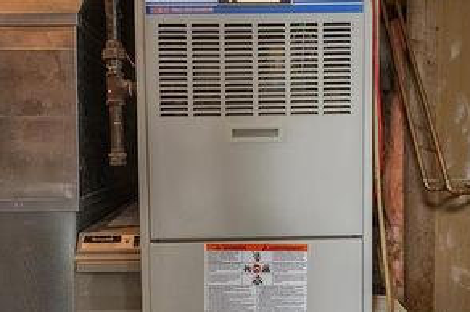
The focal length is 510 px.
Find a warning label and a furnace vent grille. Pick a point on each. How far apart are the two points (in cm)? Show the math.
Warning label: pixel (256, 282), depth ≈ 100.7 cm
Furnace vent grille: pixel (255, 68), depth ≈ 98.7 cm
Gap across the image ≈ 42.1 cm
Depth gap = 100.7 - 98.7 = 2.0 cm
Total distance = √(gap across the image² + depth gap²) = √(42.1² + 2.0²) = 42.1 cm
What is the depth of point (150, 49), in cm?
98.4
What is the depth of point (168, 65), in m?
0.99
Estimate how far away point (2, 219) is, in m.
1.08
